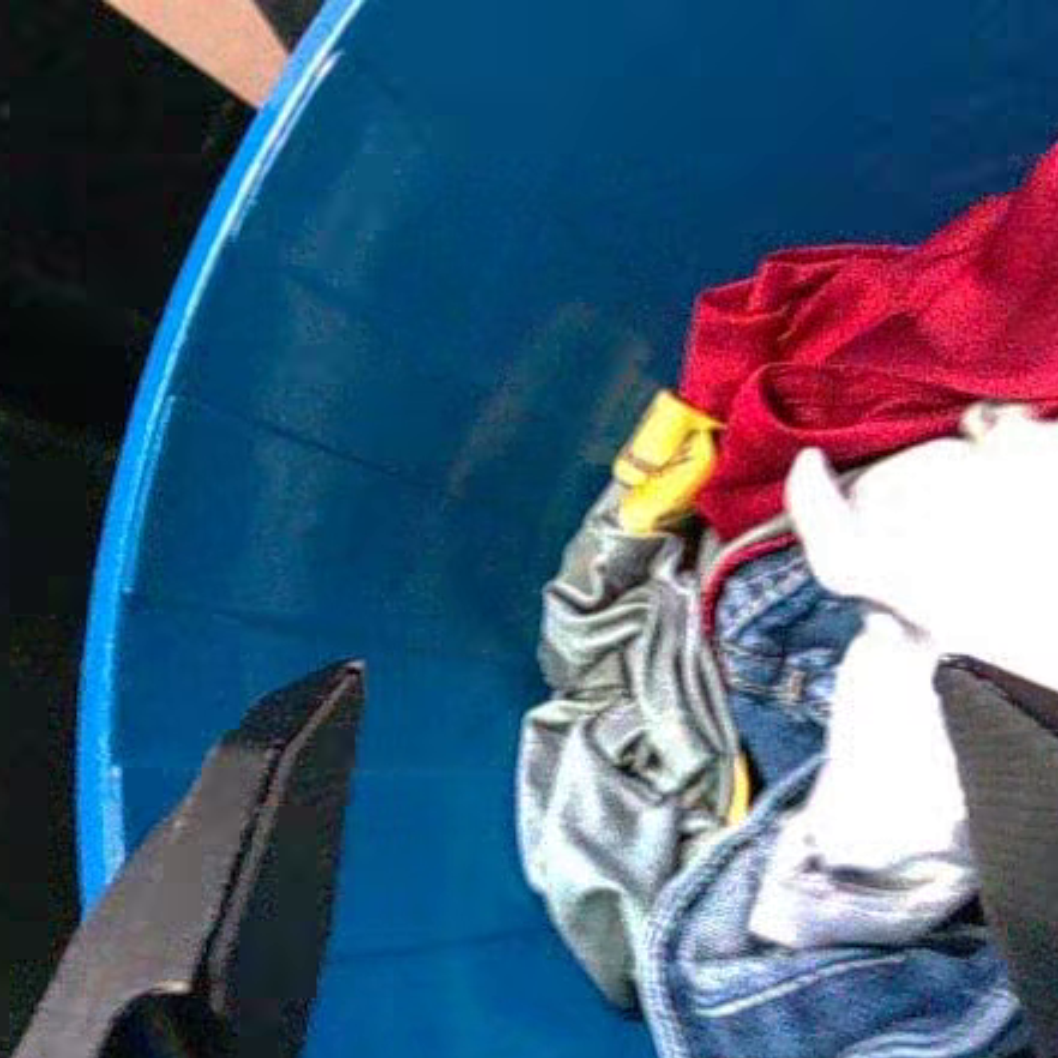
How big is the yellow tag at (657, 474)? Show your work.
Physical span ≈ 4.1 cm
Edges: (624, 528), (696, 412)
Span in pixels = √((696 - 624)² + (528 - 412)²) = 137 px
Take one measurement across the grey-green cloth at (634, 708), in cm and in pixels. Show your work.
Physical span ≈ 13.1 cm
Edges: (595, 981), (660, 532)
Span in pixels = √((660 - 595)² + (981 - 532)²) = 454 px
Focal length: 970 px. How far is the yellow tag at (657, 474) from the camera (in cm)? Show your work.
Distance = focal length × physical span / span in pixels = 970 × 4.1 / 137 = 29.0 cm
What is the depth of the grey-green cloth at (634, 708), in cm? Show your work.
Distance = focal length × physical span / span in pixels = 970 × 13.1 / 454 = 28.0 cm
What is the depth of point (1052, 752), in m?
0.090
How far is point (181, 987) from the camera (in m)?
0.065
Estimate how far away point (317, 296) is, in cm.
24.8
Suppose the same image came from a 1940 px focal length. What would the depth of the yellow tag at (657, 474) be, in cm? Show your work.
Distance = focal length × physical span / span in pixels = 1940 × 4.1 / 137 = 58.1 cm
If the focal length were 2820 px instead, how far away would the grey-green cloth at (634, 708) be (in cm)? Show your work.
Distance = focal length × physical span / span in pixels = 2820 × 13.1 / 454 = 81.4 cm
